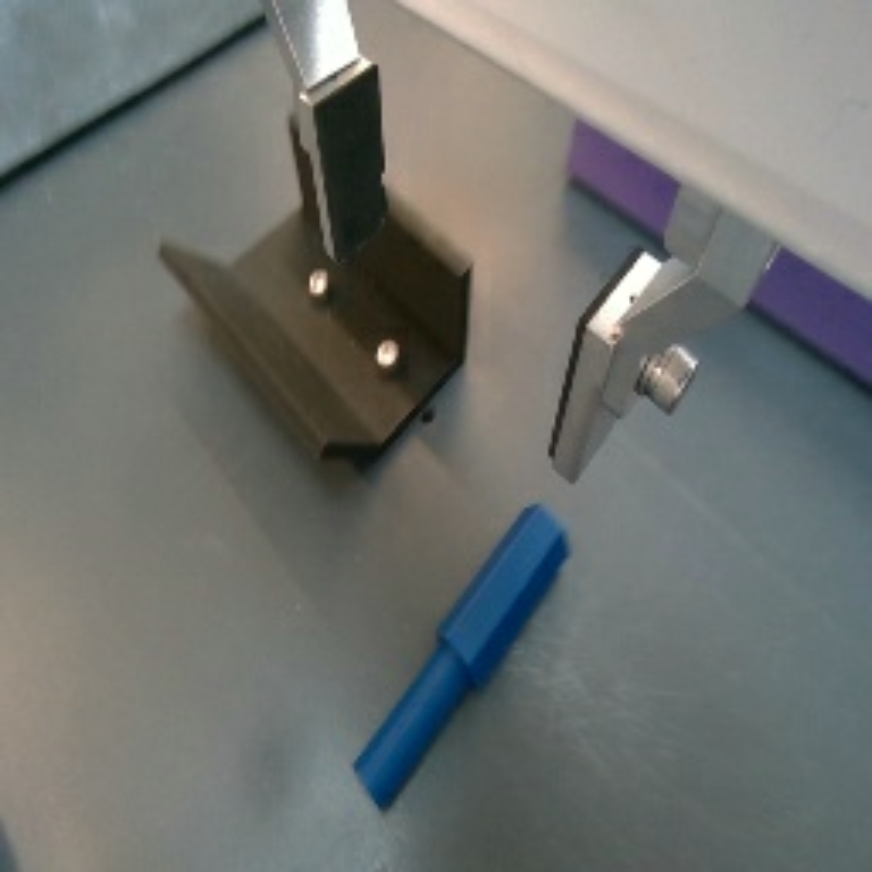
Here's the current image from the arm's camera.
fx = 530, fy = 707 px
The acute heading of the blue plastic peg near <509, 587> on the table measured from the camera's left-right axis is 47 deg.
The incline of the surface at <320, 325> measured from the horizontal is 0 deg.
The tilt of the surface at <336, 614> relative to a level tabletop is 0 deg.
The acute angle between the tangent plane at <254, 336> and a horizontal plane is 51 deg.
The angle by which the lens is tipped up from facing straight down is 32 deg.
